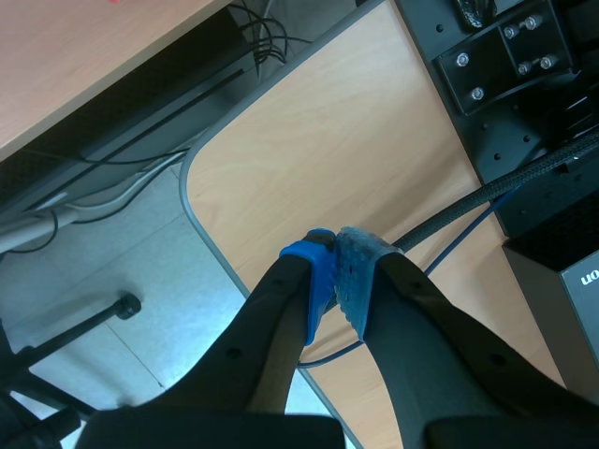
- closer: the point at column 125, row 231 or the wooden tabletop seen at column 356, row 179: The wooden tabletop seen at column 356, row 179
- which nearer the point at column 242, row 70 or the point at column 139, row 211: The point at column 242, row 70
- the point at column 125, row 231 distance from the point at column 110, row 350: 38cm
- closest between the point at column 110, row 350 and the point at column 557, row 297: The point at column 557, row 297
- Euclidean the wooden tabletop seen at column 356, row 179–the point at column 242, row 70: 31cm
